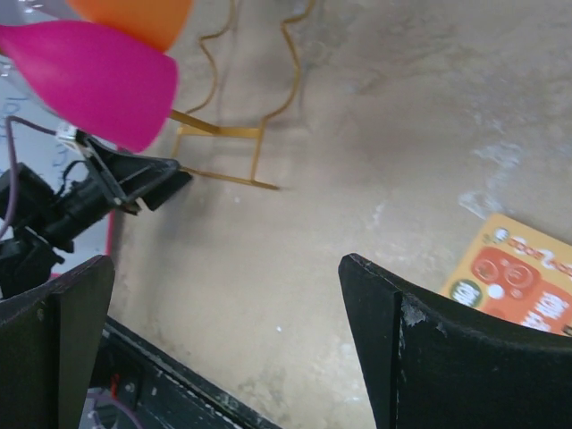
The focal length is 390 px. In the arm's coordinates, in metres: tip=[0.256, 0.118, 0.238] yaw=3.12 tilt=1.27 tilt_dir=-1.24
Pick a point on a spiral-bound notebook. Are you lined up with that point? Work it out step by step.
Spiral-bound notebook: pixel (524, 277)
Going straight down, the gripper lands at: (448, 282)
Offset right in the image ≈ 0.051 m
Offset up in the image ≈ 0.000 m
Image right, in the arm's axes = (cos(yaw), sin(yaw)) = (cos(3.12), sin(3.12)) = (-1.000, 0.022)
Image up, in the arm's axes = (-sin(yaw), cos(yaw)) = (-0.022, -1.000)
Move = offset right × image right + offset up × image up = 0.051 × (-1.000, 0.022) + 0.000 × (-0.022, -1.000) = (-0.051, 0.001) m
Target = tip + move = (0.256, 0.118) + (-0.051, 0.001) = (0.205, 0.119) m
Distance to move = √((-0.051)² + 0.001²) = 0.051 m
Lined up (within 0.02 m)? 0.051 ≥ 0.02, so no
